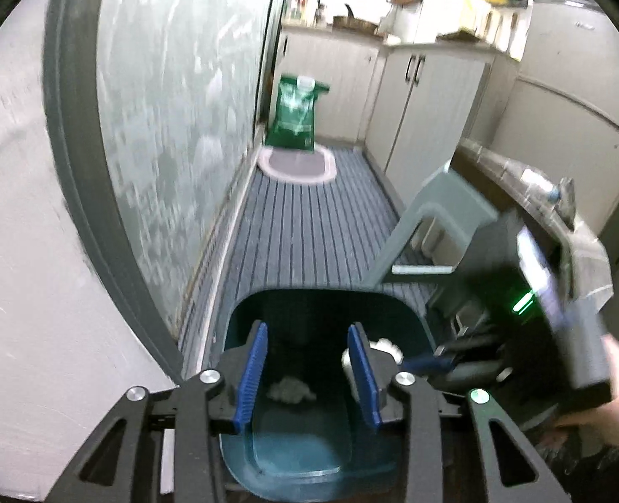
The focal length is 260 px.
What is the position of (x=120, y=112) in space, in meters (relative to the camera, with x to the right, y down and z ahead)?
(-0.158, -0.119, 0.151)

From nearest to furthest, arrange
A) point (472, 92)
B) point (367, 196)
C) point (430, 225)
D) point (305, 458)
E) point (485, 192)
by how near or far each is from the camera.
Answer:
point (485, 192), point (305, 458), point (472, 92), point (430, 225), point (367, 196)

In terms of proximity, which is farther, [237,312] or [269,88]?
[269,88]

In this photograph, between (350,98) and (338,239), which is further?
(350,98)

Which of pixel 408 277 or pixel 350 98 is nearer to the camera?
pixel 408 277

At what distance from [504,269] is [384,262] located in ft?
1.135

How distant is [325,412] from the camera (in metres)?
0.415

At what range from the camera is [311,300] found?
11.90 inches

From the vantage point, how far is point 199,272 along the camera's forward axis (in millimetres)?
470

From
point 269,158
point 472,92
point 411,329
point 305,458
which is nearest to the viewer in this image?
point 411,329

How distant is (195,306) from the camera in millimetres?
439

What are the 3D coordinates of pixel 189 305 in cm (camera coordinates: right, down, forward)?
(-21.1, 9.3, 41.4)

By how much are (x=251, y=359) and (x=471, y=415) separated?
7.9cm

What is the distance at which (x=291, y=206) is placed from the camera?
0.925 meters

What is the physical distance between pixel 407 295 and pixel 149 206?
2.188ft

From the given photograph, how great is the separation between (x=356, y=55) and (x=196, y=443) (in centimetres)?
154.3

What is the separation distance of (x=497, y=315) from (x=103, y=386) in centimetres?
21.6

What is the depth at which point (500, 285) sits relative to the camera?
81mm

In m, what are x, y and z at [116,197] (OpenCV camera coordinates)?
(-0.168, -0.049, 0.177)

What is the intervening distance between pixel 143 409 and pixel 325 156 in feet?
4.638

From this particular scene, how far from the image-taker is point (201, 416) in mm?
56

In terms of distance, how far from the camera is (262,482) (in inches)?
11.37

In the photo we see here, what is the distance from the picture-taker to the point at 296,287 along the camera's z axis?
288 mm
